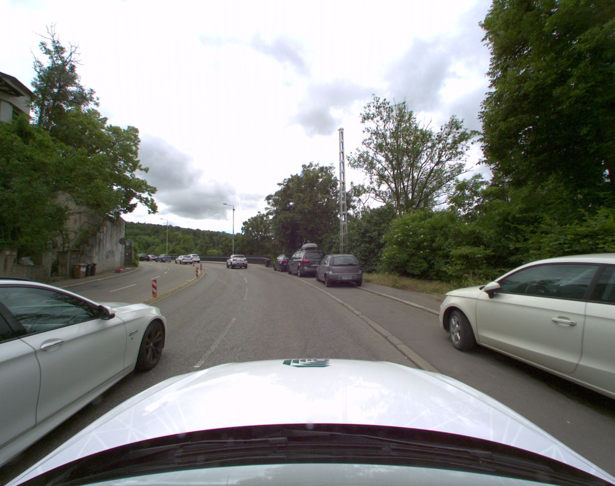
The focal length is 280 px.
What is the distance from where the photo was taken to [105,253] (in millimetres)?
24284

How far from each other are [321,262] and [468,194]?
1006 centimetres

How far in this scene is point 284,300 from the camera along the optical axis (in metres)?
9.30

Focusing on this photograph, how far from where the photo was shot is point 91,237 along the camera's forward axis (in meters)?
20.7

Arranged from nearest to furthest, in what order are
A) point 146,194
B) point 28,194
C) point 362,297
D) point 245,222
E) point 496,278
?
point 496,278, point 362,297, point 28,194, point 146,194, point 245,222

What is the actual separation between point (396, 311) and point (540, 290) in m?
3.96

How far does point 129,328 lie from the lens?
3320 mm

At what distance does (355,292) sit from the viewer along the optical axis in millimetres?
10508

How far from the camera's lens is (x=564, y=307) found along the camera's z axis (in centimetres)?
276

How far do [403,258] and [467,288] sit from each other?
841 cm

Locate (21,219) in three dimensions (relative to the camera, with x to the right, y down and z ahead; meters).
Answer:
(-13.34, -1.09, 12.96)

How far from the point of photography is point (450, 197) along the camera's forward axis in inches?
646

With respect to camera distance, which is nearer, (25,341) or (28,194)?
(25,341)

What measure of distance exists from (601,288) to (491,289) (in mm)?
1079

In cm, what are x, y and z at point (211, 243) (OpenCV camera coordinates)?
(-2320, 18, 6789)

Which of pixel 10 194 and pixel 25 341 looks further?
pixel 10 194

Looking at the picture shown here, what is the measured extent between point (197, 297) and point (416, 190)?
1893 cm

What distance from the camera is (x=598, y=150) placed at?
587 cm

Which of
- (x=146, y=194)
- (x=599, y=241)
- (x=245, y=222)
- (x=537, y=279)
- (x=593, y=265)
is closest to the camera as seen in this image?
(x=593, y=265)

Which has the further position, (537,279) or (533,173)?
(533,173)

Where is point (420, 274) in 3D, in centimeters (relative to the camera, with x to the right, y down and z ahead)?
(535, 149, 1345)

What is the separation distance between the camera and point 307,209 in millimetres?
21571

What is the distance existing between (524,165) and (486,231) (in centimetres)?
331
